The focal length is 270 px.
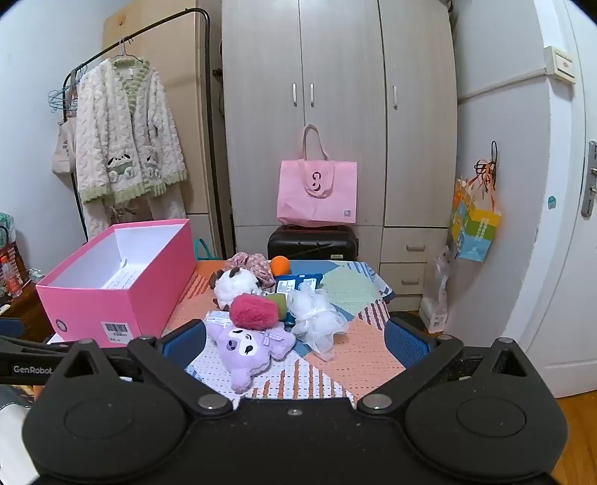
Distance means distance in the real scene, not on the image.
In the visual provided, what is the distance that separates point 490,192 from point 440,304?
631mm

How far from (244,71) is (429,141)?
2.816 feet

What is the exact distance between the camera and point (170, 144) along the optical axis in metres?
1.117

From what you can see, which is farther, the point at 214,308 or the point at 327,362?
the point at 214,308

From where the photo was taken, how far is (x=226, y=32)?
0.900 m

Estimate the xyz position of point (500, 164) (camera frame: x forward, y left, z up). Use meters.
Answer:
(0.704, -0.695, 0.319)

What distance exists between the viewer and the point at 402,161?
1.095 m

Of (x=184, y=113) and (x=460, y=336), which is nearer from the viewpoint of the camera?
(x=460, y=336)

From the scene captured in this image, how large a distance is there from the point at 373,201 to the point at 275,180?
44.5 cm

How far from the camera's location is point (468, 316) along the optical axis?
0.976m

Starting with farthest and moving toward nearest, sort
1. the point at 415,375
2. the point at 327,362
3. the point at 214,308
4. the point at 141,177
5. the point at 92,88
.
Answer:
the point at 141,177 > the point at 92,88 > the point at 214,308 > the point at 327,362 > the point at 415,375

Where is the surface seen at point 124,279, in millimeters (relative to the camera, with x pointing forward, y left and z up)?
(532, 373, -45)

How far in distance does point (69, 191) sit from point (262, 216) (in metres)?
1.176

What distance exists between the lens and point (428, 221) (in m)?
1.203

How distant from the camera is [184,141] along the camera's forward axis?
4.055ft

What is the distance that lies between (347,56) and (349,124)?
0.313 metres

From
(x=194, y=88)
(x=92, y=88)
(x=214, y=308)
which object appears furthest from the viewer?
(x=194, y=88)

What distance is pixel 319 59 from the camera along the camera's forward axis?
938 millimetres

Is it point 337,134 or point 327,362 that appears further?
point 337,134

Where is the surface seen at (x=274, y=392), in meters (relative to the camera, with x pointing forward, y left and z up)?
(0.295, 0.022, -0.153)

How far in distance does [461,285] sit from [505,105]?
77.9cm

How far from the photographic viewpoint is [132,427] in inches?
1.64

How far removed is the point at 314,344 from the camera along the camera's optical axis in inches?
13.56
